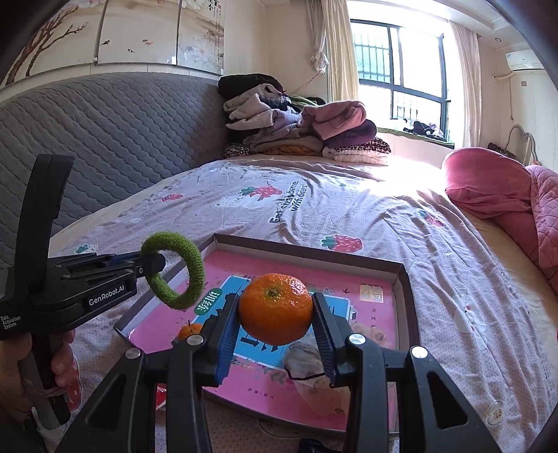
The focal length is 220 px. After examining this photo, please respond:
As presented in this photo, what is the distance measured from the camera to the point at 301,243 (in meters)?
0.373

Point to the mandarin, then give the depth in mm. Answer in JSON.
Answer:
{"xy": [276, 308], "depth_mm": 99}

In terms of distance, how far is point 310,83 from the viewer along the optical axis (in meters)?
2.043

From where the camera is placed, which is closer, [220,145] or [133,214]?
[133,214]

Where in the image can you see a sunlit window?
[401,73]

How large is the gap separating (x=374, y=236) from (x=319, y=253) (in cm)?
15.0

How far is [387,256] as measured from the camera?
0.328m

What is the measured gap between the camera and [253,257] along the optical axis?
0.334 metres

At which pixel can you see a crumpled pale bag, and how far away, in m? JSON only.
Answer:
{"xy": [307, 362], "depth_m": 0.157}

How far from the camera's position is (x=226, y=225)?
422 mm

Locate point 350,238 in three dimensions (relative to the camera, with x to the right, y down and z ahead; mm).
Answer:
(137, -10, 384)

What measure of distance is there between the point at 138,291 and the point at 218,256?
0.461 feet

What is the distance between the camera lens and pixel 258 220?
1.438 ft

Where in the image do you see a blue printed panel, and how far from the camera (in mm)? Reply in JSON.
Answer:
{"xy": [339, 305], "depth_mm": 244}

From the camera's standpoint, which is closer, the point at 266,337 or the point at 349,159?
the point at 266,337

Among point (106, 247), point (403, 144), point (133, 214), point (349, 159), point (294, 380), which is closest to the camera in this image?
point (294, 380)

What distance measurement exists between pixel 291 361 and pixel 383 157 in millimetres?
1170

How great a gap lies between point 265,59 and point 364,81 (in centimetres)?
150.7

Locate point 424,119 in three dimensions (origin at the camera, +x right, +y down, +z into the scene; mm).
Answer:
(2258, -1898, 2273)

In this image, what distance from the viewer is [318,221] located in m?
0.432

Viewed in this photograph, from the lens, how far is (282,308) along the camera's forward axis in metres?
0.099
